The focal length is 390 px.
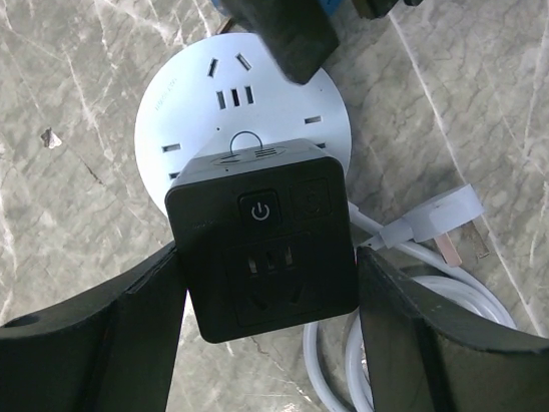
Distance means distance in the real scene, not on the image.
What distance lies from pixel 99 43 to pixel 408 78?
183 millimetres

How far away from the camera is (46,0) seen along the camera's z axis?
0.800 ft

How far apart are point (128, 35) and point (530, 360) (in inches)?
10.06

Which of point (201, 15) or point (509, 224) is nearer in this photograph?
point (509, 224)

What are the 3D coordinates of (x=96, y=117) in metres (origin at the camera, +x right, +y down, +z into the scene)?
(-0.106, -0.053, 0.237)

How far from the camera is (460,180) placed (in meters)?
0.211

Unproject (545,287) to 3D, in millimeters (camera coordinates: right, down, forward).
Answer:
(146, 44, 203)

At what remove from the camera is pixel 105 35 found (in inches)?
9.39

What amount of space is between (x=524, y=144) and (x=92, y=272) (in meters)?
0.255

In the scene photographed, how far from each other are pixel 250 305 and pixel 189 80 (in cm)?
11.0

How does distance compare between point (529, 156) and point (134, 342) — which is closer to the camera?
point (134, 342)

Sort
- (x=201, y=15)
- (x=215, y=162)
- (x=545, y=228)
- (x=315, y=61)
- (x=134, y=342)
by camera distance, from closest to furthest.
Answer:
(x=134, y=342)
(x=315, y=61)
(x=215, y=162)
(x=545, y=228)
(x=201, y=15)

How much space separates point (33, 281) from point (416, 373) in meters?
0.235

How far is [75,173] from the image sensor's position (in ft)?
0.779

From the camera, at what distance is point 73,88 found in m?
0.240

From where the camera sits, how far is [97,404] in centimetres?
7.6

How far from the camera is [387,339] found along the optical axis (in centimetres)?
10.2

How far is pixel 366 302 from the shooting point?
0.129 m

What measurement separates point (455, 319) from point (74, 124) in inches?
9.26

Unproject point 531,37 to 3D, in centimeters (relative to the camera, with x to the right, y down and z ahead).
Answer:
(14.2, -9.3, 20.9)

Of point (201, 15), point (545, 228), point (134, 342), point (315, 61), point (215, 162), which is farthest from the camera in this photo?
point (201, 15)

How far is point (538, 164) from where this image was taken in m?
0.206
